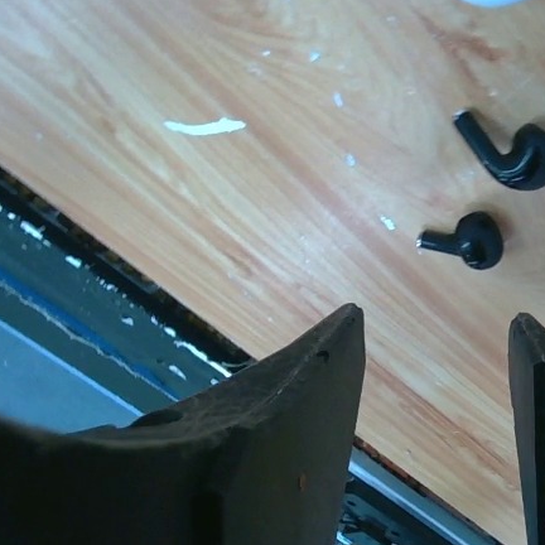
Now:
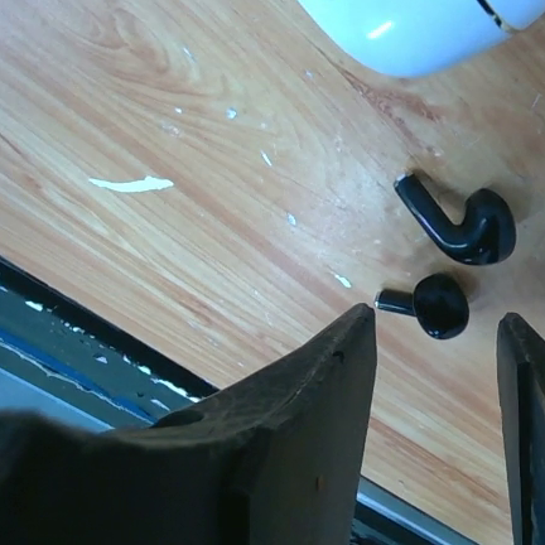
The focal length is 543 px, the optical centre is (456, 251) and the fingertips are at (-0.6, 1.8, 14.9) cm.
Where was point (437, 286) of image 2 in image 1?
[476, 224]
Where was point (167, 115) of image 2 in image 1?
[254, 58]
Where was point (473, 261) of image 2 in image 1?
[517, 186]
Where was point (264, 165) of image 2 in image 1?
[334, 106]
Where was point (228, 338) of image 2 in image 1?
[264, 290]
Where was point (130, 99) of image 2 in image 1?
[223, 42]
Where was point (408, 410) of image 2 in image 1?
[427, 364]
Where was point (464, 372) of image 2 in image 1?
[489, 320]
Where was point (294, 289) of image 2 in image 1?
[340, 233]
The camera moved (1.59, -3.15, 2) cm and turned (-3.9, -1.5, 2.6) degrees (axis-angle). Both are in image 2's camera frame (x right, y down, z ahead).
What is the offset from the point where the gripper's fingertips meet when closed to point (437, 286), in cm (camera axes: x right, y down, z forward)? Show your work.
Same point in image 1: (476, 224)
Lens distortion: small
Corrected for the turn = (476, 224) rotated by (3.9, 1.5, -2.6) degrees = (488, 186)
Parallax in y = 186 − 286 = -100 px
Pixels from centre = 186 − 251 = -65 px
Depth = (focal length × move down − pixels from centre × move ahead) / parallax = (543 × (-3.15) − (-65) × 2) / (-100) = (-1710.45 − (-130)) / (-100) = -1580.45 / (-100) = 15.8 cm
Right of the camera = (x − centre x) × depth / focal length = (437 − 456) × 15.8 / 543 = -0.6 cm
Down from the camera = (y − centre y) × depth / focal length = (286 − 251) × 15.8 / 543 = 1.0 cm
From the fingertips = (right, down, depth) − fingertips = (-0.6, 1.0, 15.8) − (-0.6, 1.8, 14.9) = (0.0, -0.8, 0.9) cm
Is that point where the fingertips would close? maybe
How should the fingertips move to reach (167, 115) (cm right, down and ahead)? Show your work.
Same point in image 1: (254, 58)
Lens distortion: small
Corrected for the turn = (254, 58) rotated by (3.9, 1.5, -2.6) degrees = (255, 27)
Parallax in x = 255 − 167 = 88 px
Pixels from centre = 255 − 456 = -201 px
Depth = (focal length × move right − pixels from centre × move ahead) / parallax = (543 × 1.59 − (-201) × 2) / 88 = (863.37 − (-402)) / 88 = 1265.37 / 88 = 14.4 cm
Right of the camera = (x − centre x) × depth / focal length = (167 − 456) × 14.4 / 543 = -7.7 cm
Down from the camera = (y − centre y) × depth / focal length = (115 − 251) × 14.4 / 543 = -3.6 cm
From the fingertips = (right, down, depth) − fingertips = (-7.7, -3.6, 14.4) − (-0.6, 1.8, 14.9) = (-7.1, -5.4, -0.5) cm
Is that point where the fingertips would close? no
